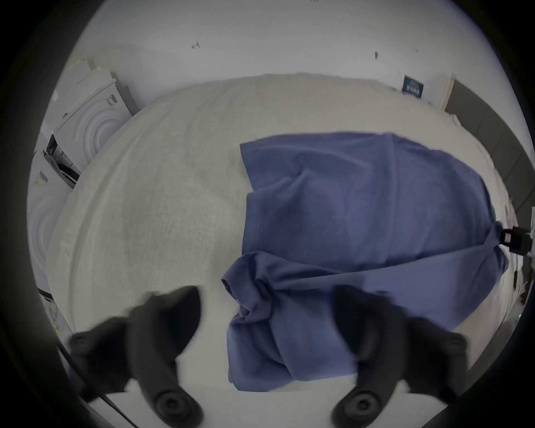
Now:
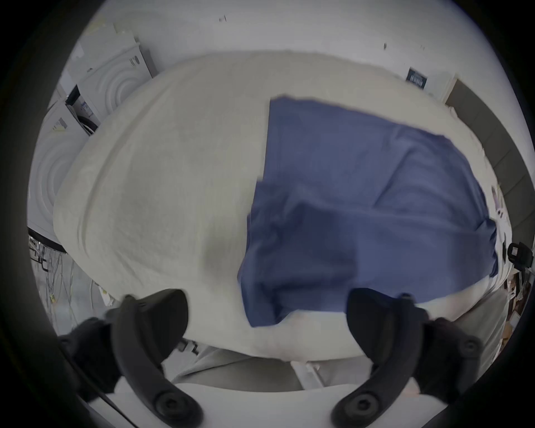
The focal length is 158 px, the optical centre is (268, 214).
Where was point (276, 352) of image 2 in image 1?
out of view
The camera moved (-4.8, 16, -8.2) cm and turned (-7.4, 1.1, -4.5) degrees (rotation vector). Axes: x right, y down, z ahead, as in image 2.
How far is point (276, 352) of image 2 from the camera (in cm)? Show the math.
In image 1: out of view, so can't triangulate
Estimated depth ≈ 13.4 cm
